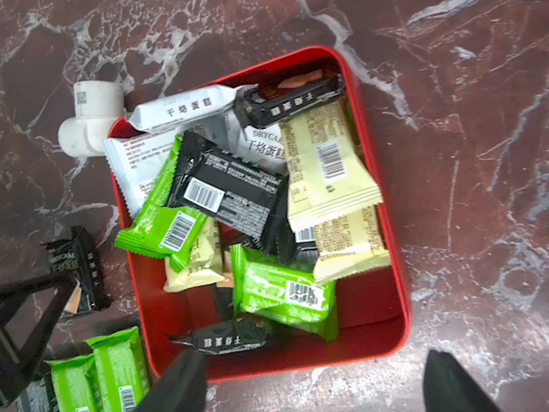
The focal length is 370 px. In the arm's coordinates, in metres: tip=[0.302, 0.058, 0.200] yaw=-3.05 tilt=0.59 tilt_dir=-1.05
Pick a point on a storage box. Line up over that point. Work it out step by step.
Storage box: pixel (370, 296)
Where the gripper would land: (373, 262)
Offset right in the picture ≈ -0.008 m
Offset up in the picture ≈ -0.032 m
Picture right, in the arm's axes = (cos(yaw), sin(yaw)) = (cos(-3.05), sin(-3.05)) = (-0.996, -0.091)
Picture up, in the arm's axes = (-sin(yaw), cos(yaw)) = (0.091, -0.996)
Move = offset right × picture right + offset up × picture up = -0.008 × (-0.996, -0.091) + (-0.032) × (0.091, -0.996) = (0.005, 0.033) m
Goal = tip + move = (0.302, 0.058) + (0.005, 0.033) = (0.307, 0.091) m
Distance to move = √(0.005² + 0.033²) = 0.033 m
Lined up before moving (within 0.02 m)? 0.033 ≥ 0.02, so no
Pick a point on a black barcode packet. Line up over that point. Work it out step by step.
Black barcode packet: pixel (217, 184)
Where the gripper would land: (373, 262)
Offset right in the picture ≈ -0.107 m
Offset up in the picture ≈ 0.045 m
Picture right, in the arm's axes = (cos(yaw), sin(yaw)) = (cos(-3.05), sin(-3.05)) = (-0.996, -0.091)
Picture up, in the arm's axes = (-sin(yaw), cos(yaw)) = (0.091, -0.996)
Move = offset right × picture right + offset up × picture up = -0.107 × (-0.996, -0.091) + 0.045 × (0.091, -0.996) = (0.111, -0.035) m
Goal = tip + move = (0.302, 0.058) + (0.111, -0.035) = (0.413, 0.023) m
Distance to move = √(0.111² + (-0.035)²) = 0.116 m
Lined up before moving (within 0.02 m)? 0.116 ≥ 0.02, so no
